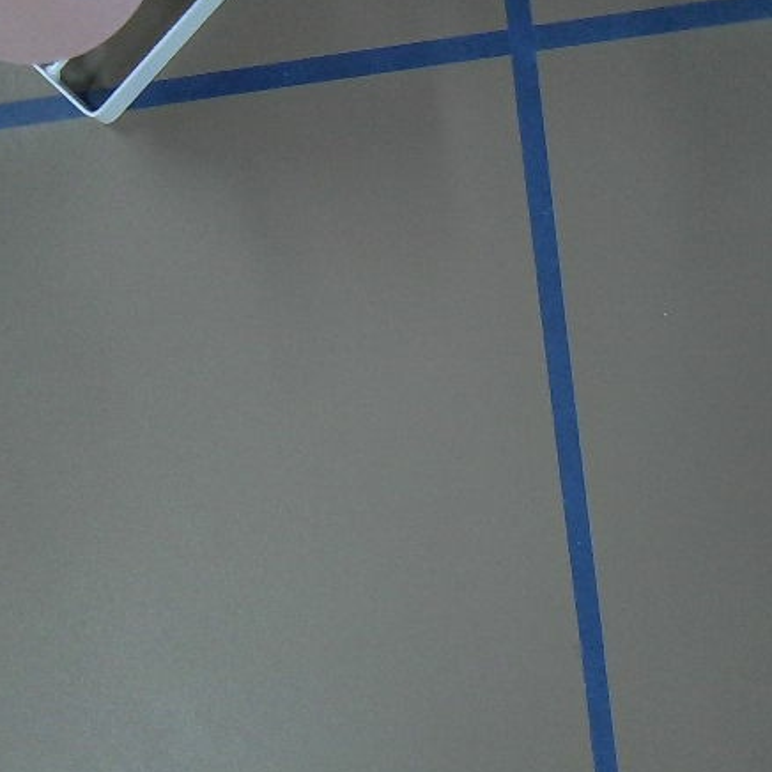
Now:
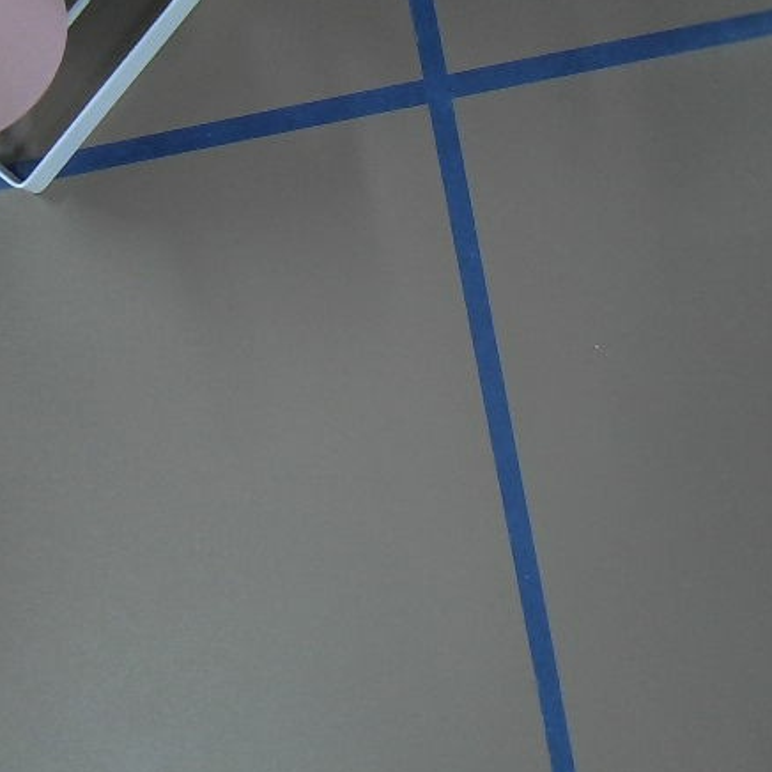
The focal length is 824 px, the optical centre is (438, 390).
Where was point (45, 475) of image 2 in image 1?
[99, 410]
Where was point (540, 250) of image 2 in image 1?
[615, 212]
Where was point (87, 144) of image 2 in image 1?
[162, 76]
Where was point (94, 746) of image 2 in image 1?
[132, 684]
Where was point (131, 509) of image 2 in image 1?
[184, 449]
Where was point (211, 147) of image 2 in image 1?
[287, 87]
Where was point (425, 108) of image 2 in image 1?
[508, 60]
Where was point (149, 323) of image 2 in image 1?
[213, 262]
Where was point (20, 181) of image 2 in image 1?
[92, 110]
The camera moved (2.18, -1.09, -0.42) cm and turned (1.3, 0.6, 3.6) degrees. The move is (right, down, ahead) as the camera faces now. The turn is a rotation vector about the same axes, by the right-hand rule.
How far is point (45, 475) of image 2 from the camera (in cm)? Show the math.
Match in image 1: (99, 410)
Lens distortion: small
Without the rotation = (99, 410) rotated by (-1.3, -0.6, -3.6) degrees = (91, 450)
Parallax in x = 91 - 45 = 46 px
Pixels from centre = 91 - 438 = -347 px
Depth = (focal length × move right - pixels from centre × move ahead) / parallax = (824 × 2.18 - (-347) × (-0.42)) / 46 = (1796.32 - 145.74) / 46 = 1650.58 / 46 = 35.9 cm
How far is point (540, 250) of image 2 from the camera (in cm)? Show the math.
Match in image 1: (615, 212)
Lens distortion: small
Without the rotation = (615, 212) rotated by (-1.3, -0.6, -3.6) degrees = (594, 221)
Parallax in x = 594 - 540 = 54 px
Pixels from centre = 594 - 438 = 156 px
Depth = (focal length × move right - pixels from centre × move ahead) / parallax = (824 × 2.18 - 156 × (-0.42)) / 54 = (1796.32 - (-65.52)) / 54 = 1861.84 / 54 = 34.5 cm
